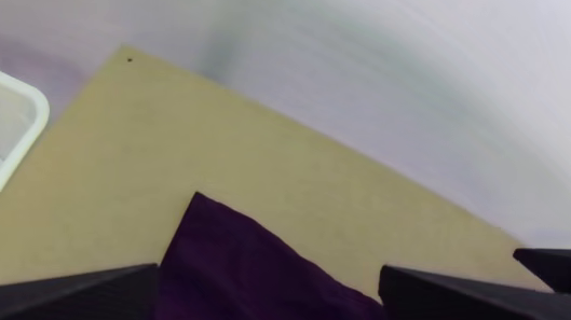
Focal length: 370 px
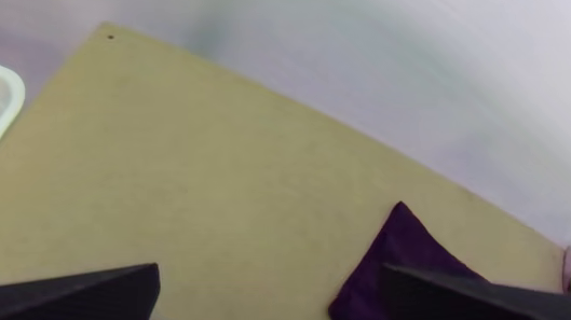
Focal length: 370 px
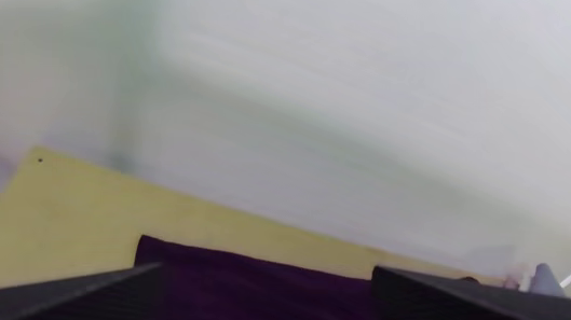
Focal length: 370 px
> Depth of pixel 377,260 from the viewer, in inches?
Approximately 24.3 inches.
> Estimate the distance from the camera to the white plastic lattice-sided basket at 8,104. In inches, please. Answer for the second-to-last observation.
Approximately 13.0 inches.
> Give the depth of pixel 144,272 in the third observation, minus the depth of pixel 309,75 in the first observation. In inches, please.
-18.7 inches.
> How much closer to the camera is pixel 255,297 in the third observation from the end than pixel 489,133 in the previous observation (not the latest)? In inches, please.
9.5 inches.
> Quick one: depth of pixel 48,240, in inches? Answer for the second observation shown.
Approximately 10.1 inches.
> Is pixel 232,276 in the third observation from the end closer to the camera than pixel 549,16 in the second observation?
Yes.
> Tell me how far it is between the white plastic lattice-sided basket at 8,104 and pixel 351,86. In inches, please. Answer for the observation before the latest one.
Approximately 18.6 inches.
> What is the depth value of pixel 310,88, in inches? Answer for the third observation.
Approximately 21.0 inches.
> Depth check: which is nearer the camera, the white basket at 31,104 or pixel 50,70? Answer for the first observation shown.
The white basket at 31,104.
